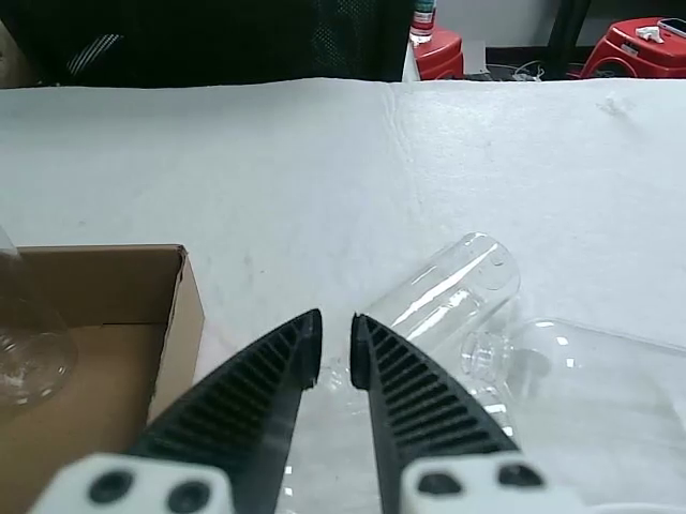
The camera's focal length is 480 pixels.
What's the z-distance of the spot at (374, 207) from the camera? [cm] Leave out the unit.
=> 31.0
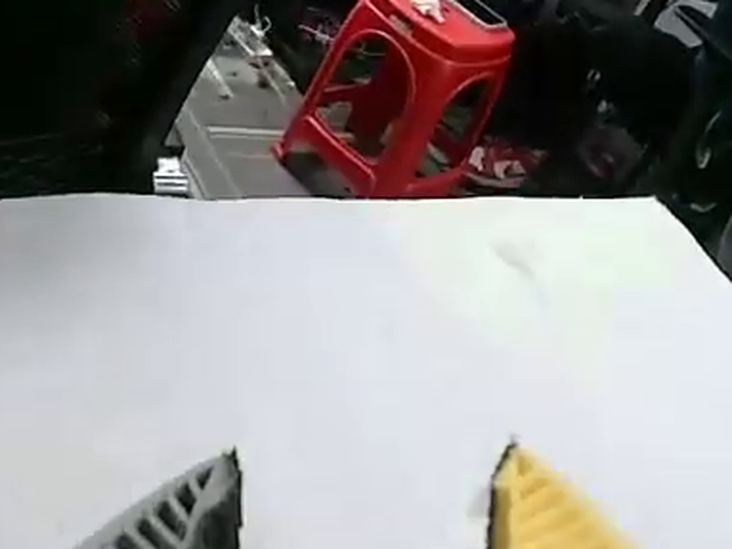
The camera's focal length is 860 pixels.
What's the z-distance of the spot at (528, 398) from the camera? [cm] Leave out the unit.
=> 41.0
